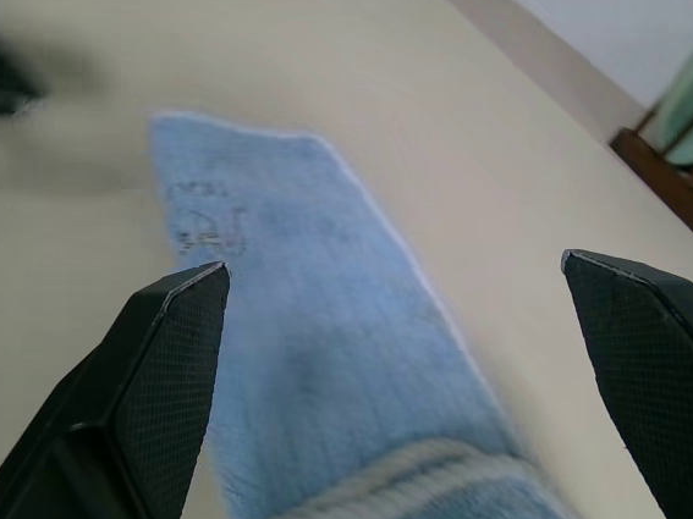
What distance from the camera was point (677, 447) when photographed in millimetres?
68

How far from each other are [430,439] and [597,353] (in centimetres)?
10.5

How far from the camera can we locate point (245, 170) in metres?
0.257

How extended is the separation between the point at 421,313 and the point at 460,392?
0.136 feet

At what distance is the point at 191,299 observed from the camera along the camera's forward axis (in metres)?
0.082

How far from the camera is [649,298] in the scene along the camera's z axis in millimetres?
74

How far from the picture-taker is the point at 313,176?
0.889 ft

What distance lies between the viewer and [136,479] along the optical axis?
63 millimetres

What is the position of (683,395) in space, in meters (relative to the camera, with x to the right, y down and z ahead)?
(0.047, 0.019, 0.067)

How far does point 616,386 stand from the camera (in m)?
0.084

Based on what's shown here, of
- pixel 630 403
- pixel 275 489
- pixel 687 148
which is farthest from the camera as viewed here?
pixel 687 148

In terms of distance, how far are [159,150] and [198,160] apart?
0.020 meters

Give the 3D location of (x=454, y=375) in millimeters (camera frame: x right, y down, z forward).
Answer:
(46, 50, 208)

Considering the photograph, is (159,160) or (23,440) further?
(159,160)

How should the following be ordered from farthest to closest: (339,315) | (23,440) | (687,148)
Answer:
1. (687,148)
2. (339,315)
3. (23,440)

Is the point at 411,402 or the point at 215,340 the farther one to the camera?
the point at 411,402

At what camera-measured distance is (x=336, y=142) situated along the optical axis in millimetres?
303

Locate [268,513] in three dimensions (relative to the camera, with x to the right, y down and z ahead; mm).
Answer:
(-24, 78, 149)

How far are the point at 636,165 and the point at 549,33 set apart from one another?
0.340 m

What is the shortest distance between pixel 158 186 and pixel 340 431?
0.142 meters

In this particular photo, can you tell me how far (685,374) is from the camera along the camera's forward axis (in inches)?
2.61
